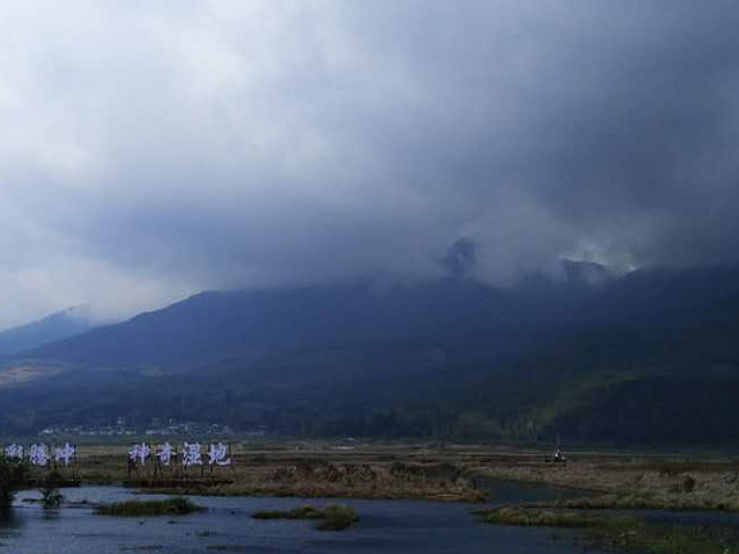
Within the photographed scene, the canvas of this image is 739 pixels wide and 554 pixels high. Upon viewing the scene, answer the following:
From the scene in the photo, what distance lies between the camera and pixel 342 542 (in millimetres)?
70166

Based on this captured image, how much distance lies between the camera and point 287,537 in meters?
74.2

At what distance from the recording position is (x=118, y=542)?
228 ft

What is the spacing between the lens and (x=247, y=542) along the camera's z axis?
70.3 m

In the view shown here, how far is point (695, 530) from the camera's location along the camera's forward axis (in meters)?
73.4

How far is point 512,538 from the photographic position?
72.1 meters
